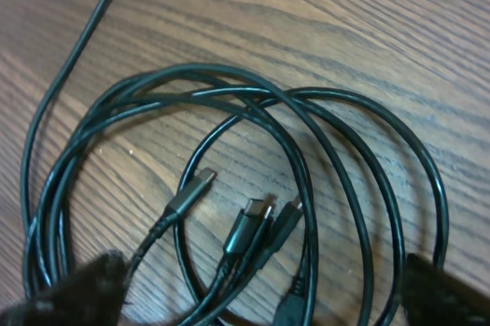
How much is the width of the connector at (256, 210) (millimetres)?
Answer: Something like 12mm.
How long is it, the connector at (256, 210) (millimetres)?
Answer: It comes to about 32mm.
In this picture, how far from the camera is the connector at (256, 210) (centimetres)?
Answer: Approximately 14.7cm.
